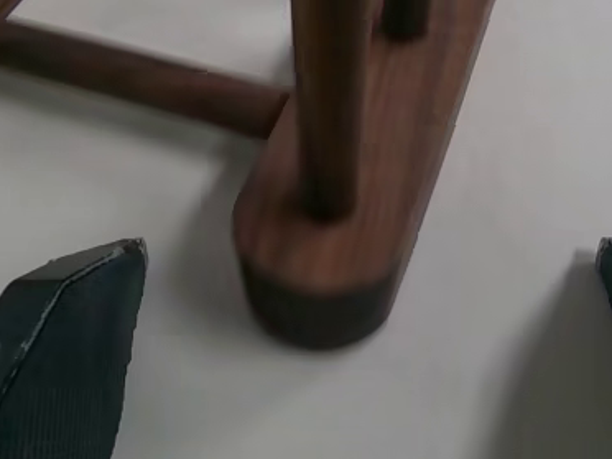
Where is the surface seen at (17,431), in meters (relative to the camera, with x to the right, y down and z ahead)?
(-0.027, 0.019, 0.062)

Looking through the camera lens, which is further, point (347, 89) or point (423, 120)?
point (423, 120)

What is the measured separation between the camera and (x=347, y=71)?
7.0 cm

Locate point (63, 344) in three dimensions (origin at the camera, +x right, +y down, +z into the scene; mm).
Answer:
(-27, 13, 72)

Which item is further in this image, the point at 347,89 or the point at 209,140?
the point at 209,140

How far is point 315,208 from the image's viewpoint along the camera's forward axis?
0.283 feet

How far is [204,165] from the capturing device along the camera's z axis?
0.113 meters

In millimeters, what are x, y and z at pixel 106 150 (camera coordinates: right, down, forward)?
(-36, -14, 116)

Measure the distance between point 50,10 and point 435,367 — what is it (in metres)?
0.111

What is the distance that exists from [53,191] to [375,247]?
0.060m

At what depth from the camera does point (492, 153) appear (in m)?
0.115

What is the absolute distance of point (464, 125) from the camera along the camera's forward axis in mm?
119

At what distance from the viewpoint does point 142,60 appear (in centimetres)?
11.1

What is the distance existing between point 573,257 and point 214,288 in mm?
58

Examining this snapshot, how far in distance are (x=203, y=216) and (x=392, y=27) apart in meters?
0.044

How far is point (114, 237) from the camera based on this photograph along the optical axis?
10.7 cm

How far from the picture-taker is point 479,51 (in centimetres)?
12.9

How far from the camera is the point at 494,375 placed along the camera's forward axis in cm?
9.4

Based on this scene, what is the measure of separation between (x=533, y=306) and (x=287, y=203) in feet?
0.138

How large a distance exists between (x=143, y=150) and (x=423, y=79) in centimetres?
5.0

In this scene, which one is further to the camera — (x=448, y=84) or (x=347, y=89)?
(x=448, y=84)
